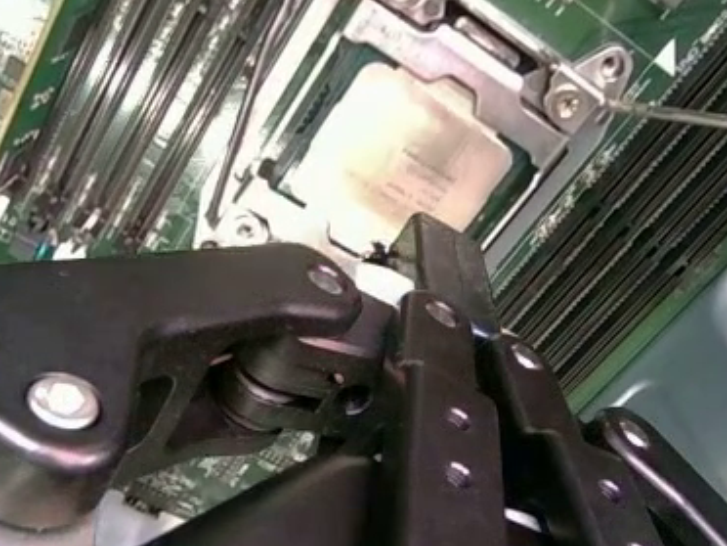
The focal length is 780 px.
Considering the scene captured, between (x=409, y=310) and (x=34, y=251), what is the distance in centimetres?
11.2

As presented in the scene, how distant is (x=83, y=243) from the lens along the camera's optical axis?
191 millimetres

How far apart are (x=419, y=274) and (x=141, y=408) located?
2.44 inches

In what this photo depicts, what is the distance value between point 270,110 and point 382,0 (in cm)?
3.6

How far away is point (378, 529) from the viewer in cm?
7.5

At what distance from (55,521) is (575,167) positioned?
0.511ft

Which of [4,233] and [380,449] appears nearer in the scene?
[380,449]

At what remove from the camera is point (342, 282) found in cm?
11.8

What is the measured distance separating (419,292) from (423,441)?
4.4 cm

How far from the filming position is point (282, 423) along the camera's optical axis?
0.109 m

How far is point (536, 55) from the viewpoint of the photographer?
178mm

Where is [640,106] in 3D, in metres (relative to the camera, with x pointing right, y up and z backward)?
(0.066, 0.040, -0.187)

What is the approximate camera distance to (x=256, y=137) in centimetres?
18.8

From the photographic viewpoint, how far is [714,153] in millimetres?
191

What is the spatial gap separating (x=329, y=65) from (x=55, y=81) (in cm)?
6.0

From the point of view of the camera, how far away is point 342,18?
17.6 centimetres

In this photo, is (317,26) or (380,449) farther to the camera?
(317,26)

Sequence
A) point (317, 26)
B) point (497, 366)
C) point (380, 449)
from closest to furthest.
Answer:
point (380, 449)
point (497, 366)
point (317, 26)

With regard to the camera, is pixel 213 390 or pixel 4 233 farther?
pixel 4 233

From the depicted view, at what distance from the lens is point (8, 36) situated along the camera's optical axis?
18.0 cm

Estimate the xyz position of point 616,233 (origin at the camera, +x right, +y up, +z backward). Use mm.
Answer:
(66, 10, -202)

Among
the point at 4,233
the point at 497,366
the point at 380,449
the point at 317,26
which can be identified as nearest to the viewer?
the point at 380,449

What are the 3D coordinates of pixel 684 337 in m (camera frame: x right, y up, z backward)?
(0.088, -0.018, -0.210)
